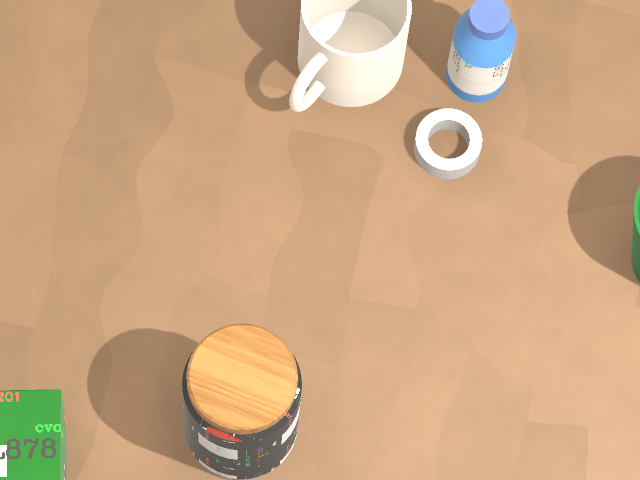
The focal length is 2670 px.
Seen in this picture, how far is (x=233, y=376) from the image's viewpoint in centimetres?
185.3

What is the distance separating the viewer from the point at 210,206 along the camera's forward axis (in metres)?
2.034

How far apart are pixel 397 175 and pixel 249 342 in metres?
0.247

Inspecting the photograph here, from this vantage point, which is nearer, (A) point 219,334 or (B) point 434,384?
(A) point 219,334

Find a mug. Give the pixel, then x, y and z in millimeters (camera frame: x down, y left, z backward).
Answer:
(349, 36), at (-159, -23, -2081)

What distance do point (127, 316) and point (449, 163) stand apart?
27.1 centimetres

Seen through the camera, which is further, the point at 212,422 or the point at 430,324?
the point at 430,324

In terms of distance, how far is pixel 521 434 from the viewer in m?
1.981

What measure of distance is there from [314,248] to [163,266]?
11.5 cm

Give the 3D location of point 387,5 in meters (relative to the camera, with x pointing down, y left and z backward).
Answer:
(-0.180, -0.052, -2.052)

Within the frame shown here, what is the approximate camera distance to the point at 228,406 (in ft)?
6.056

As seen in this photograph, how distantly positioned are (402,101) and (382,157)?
50mm

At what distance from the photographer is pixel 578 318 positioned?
79.28 inches

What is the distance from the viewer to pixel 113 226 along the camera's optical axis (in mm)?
2025

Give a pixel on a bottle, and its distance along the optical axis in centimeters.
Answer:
[481, 51], 199.0 centimeters

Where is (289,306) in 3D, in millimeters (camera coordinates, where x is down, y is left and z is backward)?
(50, 23, -2009)

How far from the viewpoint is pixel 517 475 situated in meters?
1.971

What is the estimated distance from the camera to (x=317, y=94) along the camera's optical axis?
2040mm
